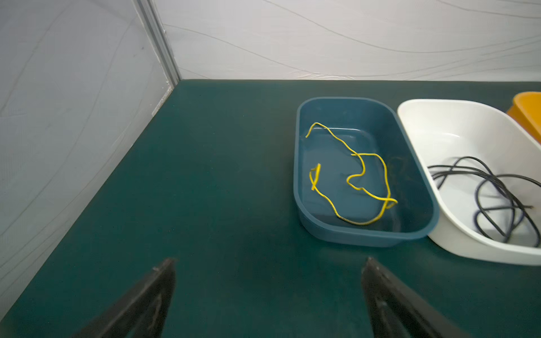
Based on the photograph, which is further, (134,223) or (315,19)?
(315,19)

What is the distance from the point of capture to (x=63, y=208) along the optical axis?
0.32 meters

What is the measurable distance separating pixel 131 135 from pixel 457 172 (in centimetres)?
65.0

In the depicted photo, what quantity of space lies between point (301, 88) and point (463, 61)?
403 mm

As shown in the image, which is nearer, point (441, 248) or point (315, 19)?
point (441, 248)

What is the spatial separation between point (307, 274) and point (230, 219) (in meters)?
0.13

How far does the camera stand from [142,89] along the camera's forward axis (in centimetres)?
47.9

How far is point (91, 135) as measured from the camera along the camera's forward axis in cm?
36.1

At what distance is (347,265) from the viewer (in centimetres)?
24.2

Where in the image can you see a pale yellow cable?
[385, 175]

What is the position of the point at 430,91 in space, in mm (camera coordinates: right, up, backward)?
(400, 164, -463)

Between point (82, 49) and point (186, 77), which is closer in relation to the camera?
point (82, 49)

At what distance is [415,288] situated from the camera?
22.2 centimetres

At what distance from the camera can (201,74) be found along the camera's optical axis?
58.4 centimetres

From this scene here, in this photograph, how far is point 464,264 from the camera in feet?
0.77

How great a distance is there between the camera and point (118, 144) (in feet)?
1.37

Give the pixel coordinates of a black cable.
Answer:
[494, 187]

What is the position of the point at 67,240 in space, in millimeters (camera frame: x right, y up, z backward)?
(-305, -110, -289)

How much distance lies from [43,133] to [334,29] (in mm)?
592
